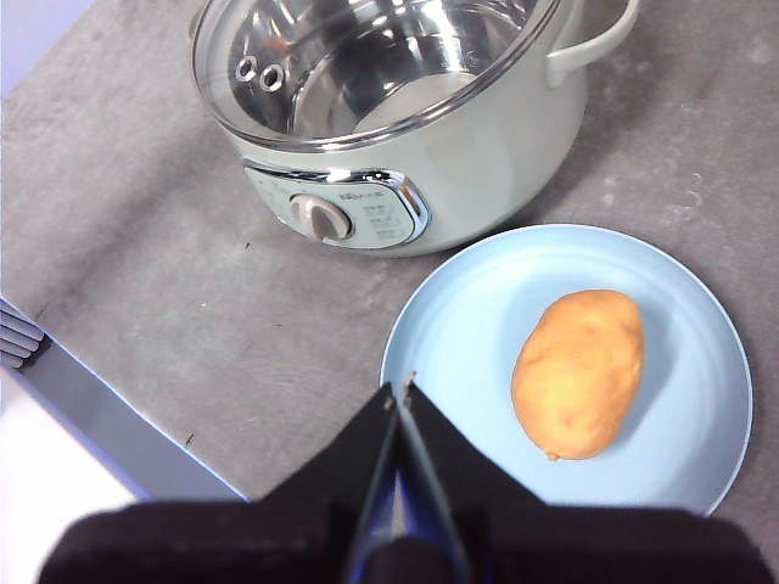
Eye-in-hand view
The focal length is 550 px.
### To bring the lid over to the potato, does the robot need to move it down or up in the image?
[A] up [B] down
B

### Direction in the image for moving the plate at pixel column 460, row 331 to the lid? Choose up or down.
[A] up [B] down
A

### The potato is the target. Which way does the lid have to move in the image to reach it, right or left?
[A] right [B] left
A

### Pick the potato as your reference: is the plate at pixel column 460, row 331 to the left or to the right in the frame?
[A] left [B] right
A

### In this wrist-camera image, is the potato farther from the camera than the lid or closer to it?
[A] closer [B] farther
A

